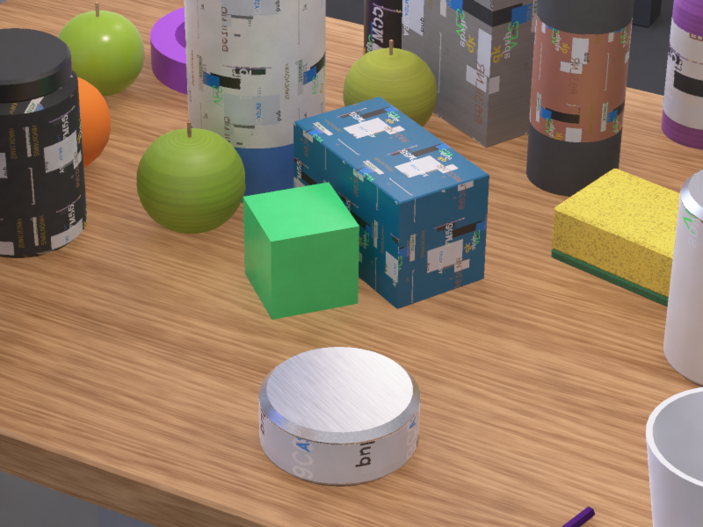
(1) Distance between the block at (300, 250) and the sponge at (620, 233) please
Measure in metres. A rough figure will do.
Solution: 0.2 meters.
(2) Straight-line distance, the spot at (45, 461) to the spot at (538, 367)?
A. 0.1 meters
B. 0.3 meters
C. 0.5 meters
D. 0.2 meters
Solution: B. 0.3 meters
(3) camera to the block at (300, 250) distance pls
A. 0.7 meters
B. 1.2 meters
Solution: B. 1.2 meters
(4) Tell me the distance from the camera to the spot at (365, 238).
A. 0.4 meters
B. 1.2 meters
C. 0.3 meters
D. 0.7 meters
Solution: B. 1.2 meters
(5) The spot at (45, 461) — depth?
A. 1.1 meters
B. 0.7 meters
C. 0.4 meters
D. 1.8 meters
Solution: A. 1.1 meters
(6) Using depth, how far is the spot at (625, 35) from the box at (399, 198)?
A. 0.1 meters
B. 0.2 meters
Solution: B. 0.2 meters
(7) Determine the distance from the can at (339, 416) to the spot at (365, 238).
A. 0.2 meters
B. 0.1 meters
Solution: A. 0.2 meters
